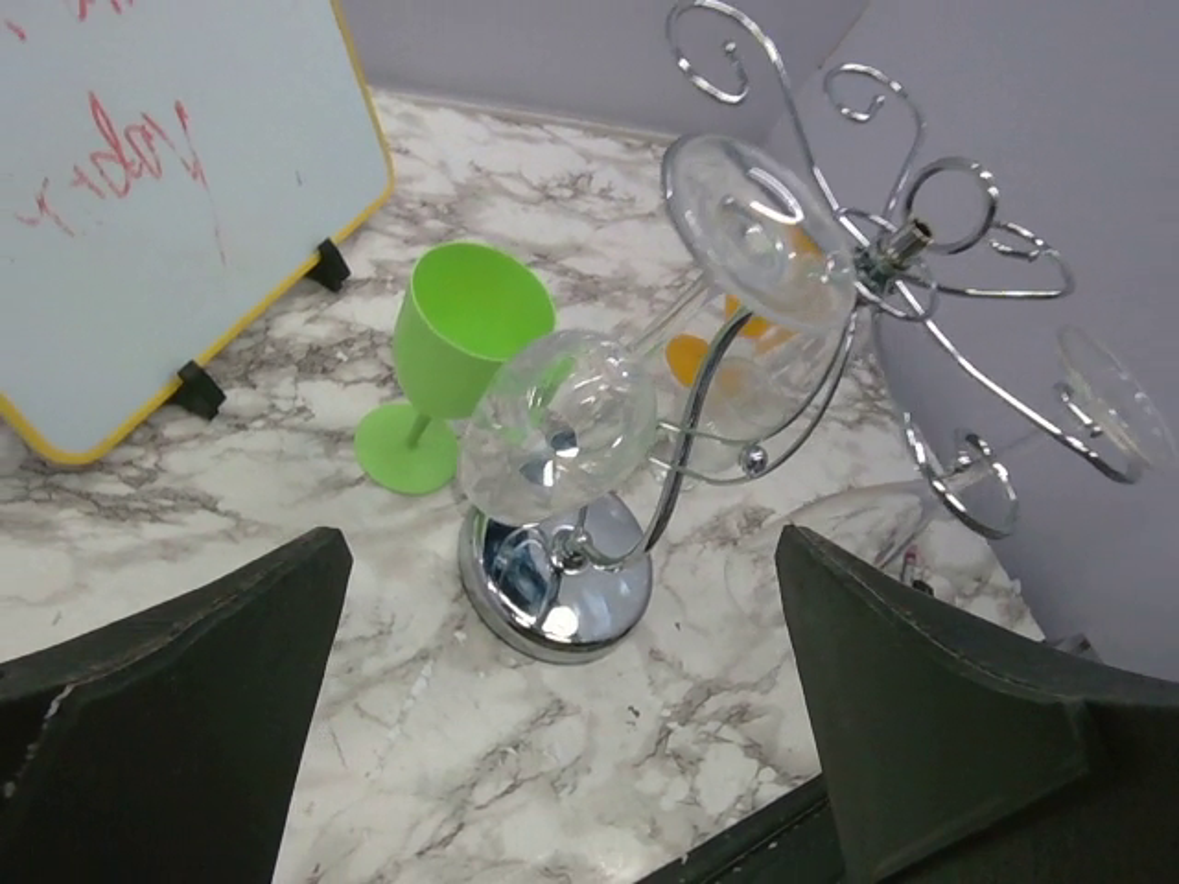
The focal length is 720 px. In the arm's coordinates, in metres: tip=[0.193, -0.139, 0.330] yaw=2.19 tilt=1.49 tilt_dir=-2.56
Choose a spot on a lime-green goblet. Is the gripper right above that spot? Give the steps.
Lime-green goblet: at (476, 304)
Where the gripper would land: (313, 791)
Gap right in the picture ≈ 0.020 m
Gap up in the picture ≈ 0.250 m
Picture right, in the arm's axes = (cos(yaw), sin(yaw)) = (cos(2.19), sin(2.19)) = (-0.580, 0.814)
Picture up, in the arm's axes = (-sin(yaw), cos(yaw)) = (-0.814, -0.580)
Move = gap right × picture right + gap up × picture up = 0.020 × (-0.580, 0.814) + 0.250 × (-0.814, -0.580) = (-0.215, -0.129) m
Target = tip + move = (0.193, -0.139) + (-0.215, -0.129) = (-0.022, -0.268) m
Length of the move = √((-0.215)² + (-0.129)²) = 0.251 m
Lined up (within 0.02 m)? 0.251 ≥ 0.02, so no
